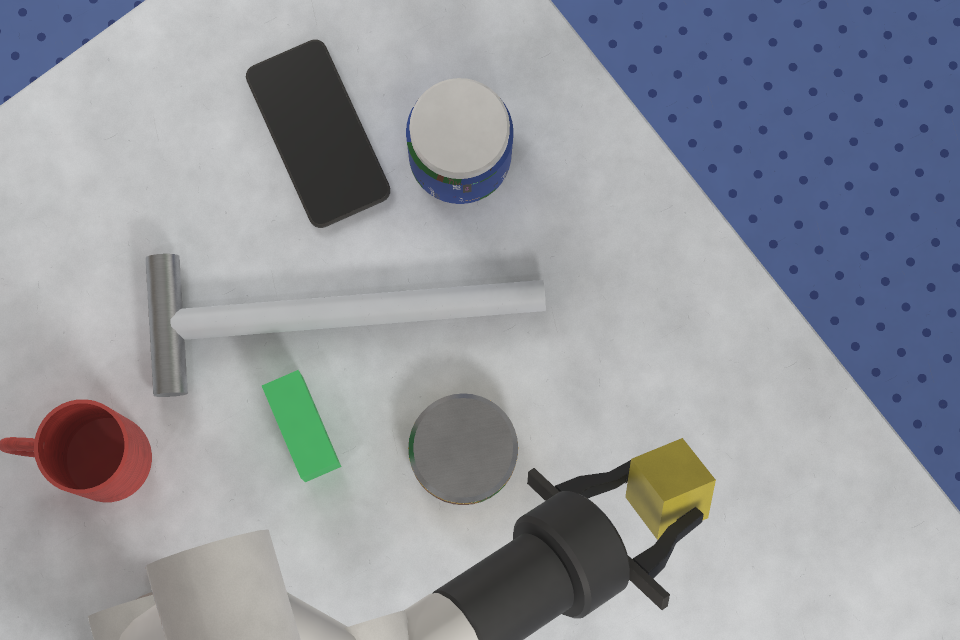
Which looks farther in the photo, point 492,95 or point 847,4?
point 847,4

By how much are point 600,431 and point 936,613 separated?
0.297m

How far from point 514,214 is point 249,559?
1.834ft

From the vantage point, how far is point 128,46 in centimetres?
164.1

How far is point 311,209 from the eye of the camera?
161.3 cm

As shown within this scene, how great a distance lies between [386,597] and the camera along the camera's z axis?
1.577 metres

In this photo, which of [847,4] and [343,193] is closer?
[343,193]

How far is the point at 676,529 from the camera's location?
1319mm

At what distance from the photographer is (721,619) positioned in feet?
5.171

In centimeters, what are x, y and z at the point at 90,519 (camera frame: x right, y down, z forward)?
(-30.5, 15.6, 158.4)

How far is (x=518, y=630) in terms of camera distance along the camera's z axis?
125.6 centimetres

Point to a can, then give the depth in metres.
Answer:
(463, 449), 1.559 metres

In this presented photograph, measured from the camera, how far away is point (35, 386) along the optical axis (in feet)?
5.247

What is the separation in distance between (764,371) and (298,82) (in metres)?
0.439

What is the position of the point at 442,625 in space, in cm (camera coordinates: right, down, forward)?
(-2.3, 18.6, 123.1)

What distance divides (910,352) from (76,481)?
3.901 feet

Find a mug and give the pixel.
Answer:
[88, 451]

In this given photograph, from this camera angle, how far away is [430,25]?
1645mm
